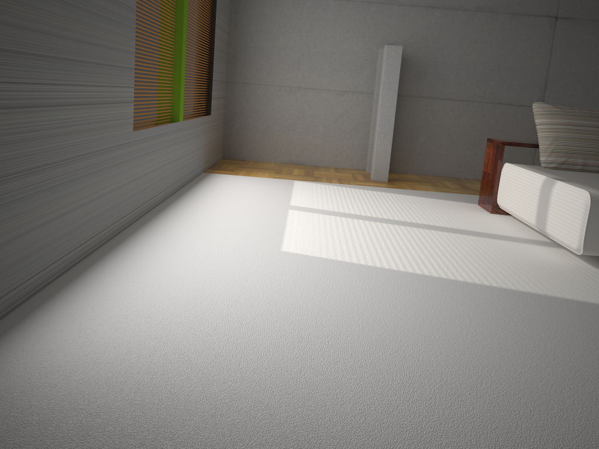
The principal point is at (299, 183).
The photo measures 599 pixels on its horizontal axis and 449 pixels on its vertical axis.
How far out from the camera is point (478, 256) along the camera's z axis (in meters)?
3.59

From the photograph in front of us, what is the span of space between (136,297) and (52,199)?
2.03 feet

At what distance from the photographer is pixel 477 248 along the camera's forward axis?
3.78 m

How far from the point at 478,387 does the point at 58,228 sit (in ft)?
6.69

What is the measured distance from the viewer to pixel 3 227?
82.3 inches

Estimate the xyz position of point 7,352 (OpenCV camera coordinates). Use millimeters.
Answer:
(-1064, 617, 1886)

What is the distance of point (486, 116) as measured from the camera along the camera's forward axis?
7291 millimetres

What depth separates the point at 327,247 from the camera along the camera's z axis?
3.52 metres

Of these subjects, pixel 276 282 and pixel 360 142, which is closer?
pixel 276 282

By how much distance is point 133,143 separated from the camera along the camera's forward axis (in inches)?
140

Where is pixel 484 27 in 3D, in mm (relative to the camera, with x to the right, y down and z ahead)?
(2528, -2138, 7084)

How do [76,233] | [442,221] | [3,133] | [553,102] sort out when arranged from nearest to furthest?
[3,133] → [76,233] → [442,221] → [553,102]

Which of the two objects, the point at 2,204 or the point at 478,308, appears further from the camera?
the point at 478,308

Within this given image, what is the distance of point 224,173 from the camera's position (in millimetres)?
6184

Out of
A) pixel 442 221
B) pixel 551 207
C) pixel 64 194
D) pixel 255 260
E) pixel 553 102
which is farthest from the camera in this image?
pixel 553 102

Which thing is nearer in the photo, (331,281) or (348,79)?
(331,281)

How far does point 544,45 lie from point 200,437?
283 inches

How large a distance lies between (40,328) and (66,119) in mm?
1023

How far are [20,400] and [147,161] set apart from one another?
246 cm

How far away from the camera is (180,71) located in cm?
471

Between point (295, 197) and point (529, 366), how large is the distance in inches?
126

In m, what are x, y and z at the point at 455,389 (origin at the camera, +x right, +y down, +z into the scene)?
(0.57, 0.75, 1.88)

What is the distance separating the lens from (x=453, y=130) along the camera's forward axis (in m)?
7.33
